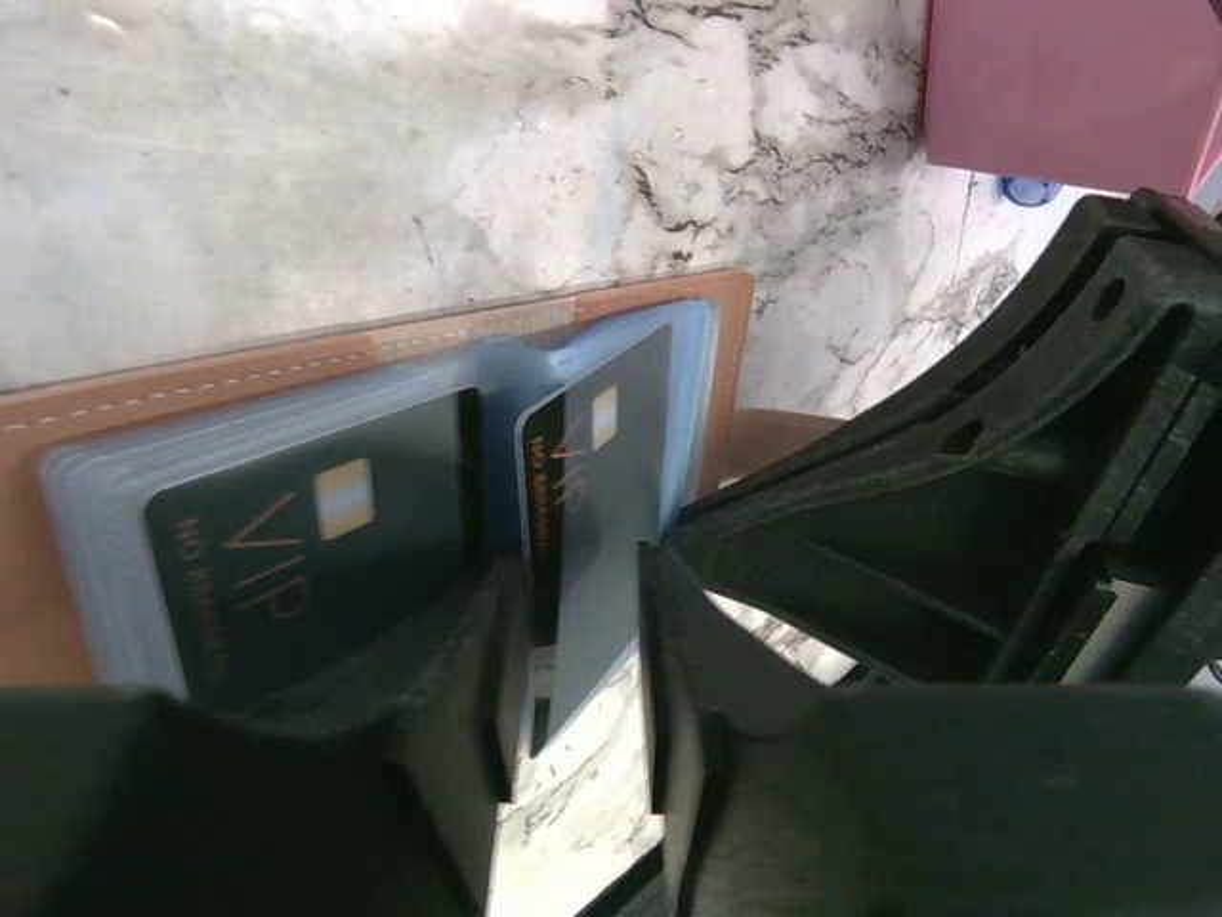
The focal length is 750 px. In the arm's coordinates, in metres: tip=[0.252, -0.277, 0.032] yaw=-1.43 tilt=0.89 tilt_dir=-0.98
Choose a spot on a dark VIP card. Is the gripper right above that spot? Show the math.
Dark VIP card: pixel (294, 553)
Spot straight below the gripper: (576, 558)
Offset right in the picture ≈ -0.052 m
Offset up in the picture ≈ 0.029 m
Picture right, in the arm's axes = (cos(yaw), sin(yaw)) = (cos(-1.43), sin(-1.43)) = (0.140, -0.990)
Picture up, in the arm's axes = (-sin(yaw), cos(yaw)) = (0.990, 0.140)
Move = offset right * picture right + offset up * picture up = -0.052 * (0.140, -0.990) + 0.029 * (0.990, 0.140) = (0.021, 0.056) m
Target = tip + move = (0.252, -0.277) + (0.021, 0.056) = (0.273, -0.221) m
Length of the move = sqrt(0.021^2 + 0.056^2) = 0.060 m
Lined up (within 0.02 m)? 0.060 >= 0.02, so no
